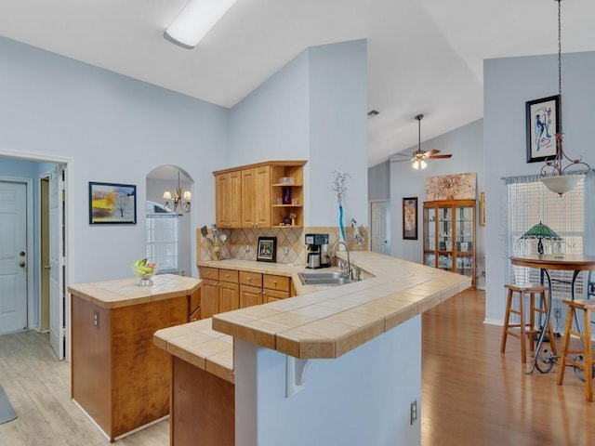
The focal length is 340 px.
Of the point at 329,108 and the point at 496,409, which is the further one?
the point at 329,108

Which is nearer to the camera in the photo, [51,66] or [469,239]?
[51,66]

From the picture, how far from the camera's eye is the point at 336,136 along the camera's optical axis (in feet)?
13.8

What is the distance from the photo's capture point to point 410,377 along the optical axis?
184cm

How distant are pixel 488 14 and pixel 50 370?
5.85 m

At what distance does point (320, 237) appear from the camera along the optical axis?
398 centimetres

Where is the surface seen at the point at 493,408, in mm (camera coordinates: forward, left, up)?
(2584, -1487, -1409)

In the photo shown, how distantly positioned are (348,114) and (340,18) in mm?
1044

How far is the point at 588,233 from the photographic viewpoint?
4.06 metres

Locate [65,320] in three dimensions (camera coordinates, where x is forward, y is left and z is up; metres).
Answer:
(3.66, 2.50, -1.05)

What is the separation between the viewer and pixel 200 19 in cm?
306

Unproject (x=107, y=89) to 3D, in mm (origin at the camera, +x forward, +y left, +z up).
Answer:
(3902, 2182, 1531)

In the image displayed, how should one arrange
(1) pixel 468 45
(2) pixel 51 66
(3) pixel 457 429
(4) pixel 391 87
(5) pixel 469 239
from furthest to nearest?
(5) pixel 469 239 → (4) pixel 391 87 → (1) pixel 468 45 → (2) pixel 51 66 → (3) pixel 457 429

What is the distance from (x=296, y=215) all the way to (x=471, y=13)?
9.81 ft

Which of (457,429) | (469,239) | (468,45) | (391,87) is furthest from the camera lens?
(469,239)

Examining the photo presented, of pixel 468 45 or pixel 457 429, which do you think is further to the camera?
pixel 468 45

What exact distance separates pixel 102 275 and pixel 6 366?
3.84 ft

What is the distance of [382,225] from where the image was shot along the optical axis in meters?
9.20

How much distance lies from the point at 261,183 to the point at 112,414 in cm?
290

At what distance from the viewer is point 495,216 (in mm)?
4637

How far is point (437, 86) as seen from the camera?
549cm

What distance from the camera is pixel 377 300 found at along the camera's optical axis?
1.25 metres

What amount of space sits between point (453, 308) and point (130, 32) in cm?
578
